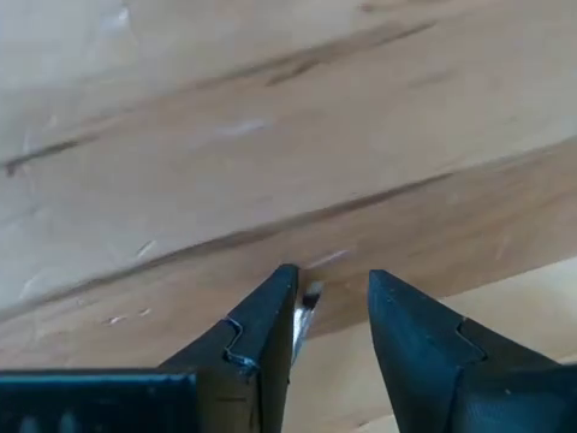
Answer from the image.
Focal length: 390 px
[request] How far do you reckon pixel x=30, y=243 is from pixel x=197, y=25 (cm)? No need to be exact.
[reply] 6
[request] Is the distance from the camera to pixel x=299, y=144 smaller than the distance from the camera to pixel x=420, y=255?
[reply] yes
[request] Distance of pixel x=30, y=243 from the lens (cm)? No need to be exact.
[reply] 9
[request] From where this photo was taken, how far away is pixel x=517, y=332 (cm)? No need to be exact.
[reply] 14
